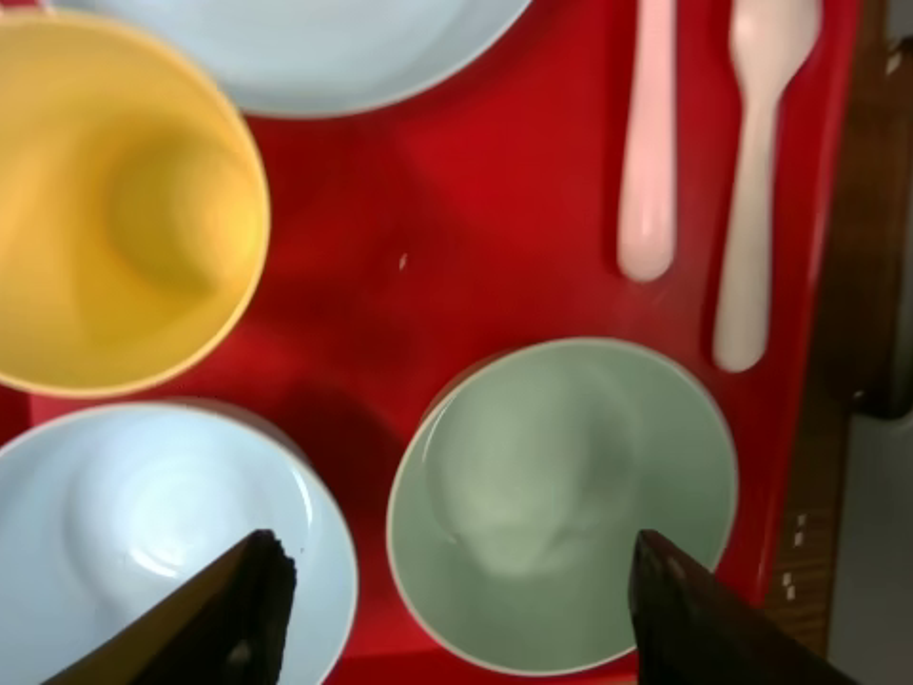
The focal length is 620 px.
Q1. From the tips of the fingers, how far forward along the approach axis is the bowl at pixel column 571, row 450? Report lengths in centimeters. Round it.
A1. 13 centimeters

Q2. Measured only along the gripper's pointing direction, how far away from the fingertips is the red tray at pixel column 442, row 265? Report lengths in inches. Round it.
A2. 6 inches

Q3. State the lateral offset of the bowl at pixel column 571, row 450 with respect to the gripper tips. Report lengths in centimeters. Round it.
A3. right: 4 centimeters

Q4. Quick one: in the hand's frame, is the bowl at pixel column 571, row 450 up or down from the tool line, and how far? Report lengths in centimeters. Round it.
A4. down: 7 centimeters

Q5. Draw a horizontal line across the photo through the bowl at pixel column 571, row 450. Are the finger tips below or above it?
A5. below

